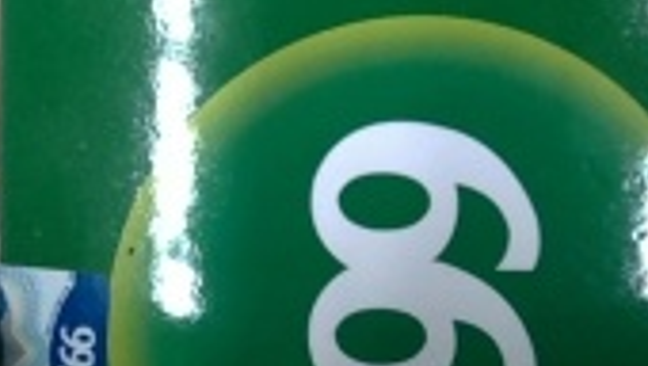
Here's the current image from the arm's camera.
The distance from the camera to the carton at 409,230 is 0.068 m.
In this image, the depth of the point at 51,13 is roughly 0.069 m.
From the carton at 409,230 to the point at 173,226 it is 0.020 m.
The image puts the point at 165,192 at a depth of 0.069 m.
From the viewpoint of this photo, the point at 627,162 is 0.068 m away.
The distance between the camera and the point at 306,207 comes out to 0.068 m.
